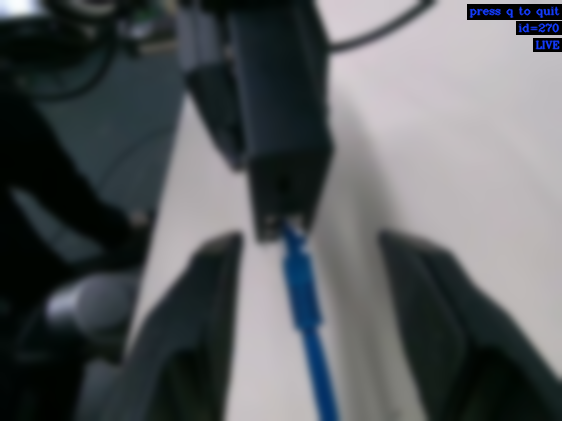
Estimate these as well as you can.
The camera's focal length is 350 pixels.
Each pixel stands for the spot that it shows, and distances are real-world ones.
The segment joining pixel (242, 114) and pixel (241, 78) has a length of 1.0 cm.
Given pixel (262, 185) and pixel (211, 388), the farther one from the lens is pixel (262, 185).
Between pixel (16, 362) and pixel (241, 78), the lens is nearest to pixel (241, 78).
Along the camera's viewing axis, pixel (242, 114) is 8.2 cm out.
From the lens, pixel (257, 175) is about 8.2 cm away.
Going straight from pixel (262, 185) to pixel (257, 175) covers 0.4 cm.
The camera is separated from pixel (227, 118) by 9.6 cm.
